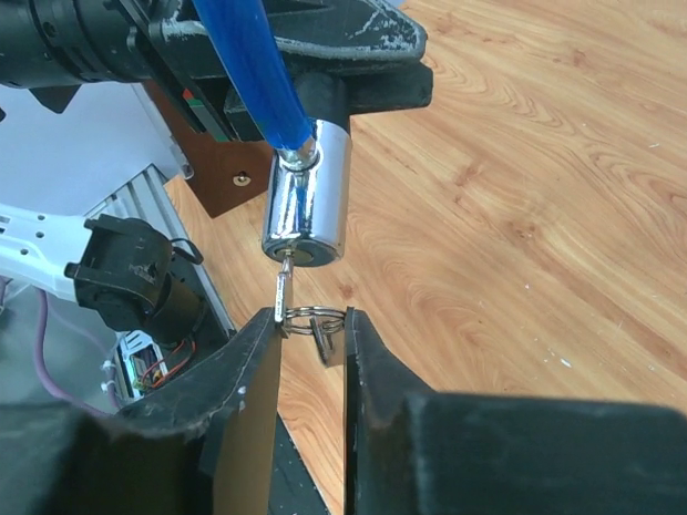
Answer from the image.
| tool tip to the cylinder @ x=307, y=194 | 1.6 in. |
